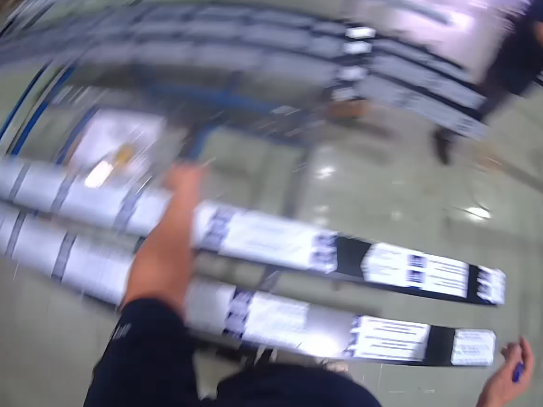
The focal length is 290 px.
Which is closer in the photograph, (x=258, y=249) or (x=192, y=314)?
(x=192, y=314)

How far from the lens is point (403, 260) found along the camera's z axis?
66.1 centimetres

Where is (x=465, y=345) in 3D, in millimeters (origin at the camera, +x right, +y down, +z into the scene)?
(508, 362, 563)

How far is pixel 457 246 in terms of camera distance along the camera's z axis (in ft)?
5.267

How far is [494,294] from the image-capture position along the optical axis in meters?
0.607

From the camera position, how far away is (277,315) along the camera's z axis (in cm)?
59.6

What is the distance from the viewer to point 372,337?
58.0 centimetres

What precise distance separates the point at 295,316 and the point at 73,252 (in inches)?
23.11

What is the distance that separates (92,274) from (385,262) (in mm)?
731

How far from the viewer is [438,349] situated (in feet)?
1.868

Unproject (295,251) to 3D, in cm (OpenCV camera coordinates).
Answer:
(5.4, 11.0, 65.9)

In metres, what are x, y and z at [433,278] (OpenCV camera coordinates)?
(0.413, 0.185, 0.638)

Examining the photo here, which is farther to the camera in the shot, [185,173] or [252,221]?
[252,221]

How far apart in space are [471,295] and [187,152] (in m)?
0.938

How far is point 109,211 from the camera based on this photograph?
0.658m

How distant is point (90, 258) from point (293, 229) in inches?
20.59

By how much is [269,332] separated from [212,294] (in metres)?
0.150

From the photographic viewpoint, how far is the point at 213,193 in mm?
1476

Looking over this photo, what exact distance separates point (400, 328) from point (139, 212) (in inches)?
27.59

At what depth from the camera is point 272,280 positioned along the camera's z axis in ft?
2.224
